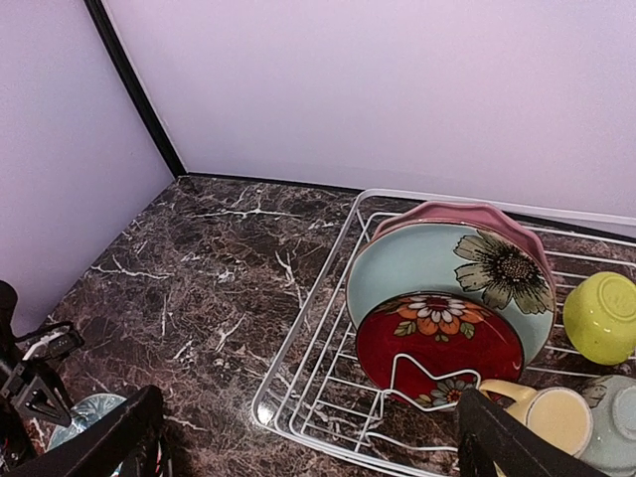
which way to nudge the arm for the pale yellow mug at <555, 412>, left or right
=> right
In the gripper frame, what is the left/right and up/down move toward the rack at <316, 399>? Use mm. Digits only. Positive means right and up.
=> [8, -235]
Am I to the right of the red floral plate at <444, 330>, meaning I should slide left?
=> no
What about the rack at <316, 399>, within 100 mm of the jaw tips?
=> no
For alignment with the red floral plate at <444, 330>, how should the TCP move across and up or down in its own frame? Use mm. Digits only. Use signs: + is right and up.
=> [116, -100]
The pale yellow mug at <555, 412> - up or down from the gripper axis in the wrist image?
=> down
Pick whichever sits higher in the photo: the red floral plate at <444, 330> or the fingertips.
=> the red floral plate at <444, 330>
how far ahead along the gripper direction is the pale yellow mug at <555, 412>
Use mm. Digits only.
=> 42
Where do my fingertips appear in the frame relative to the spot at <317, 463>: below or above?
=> above
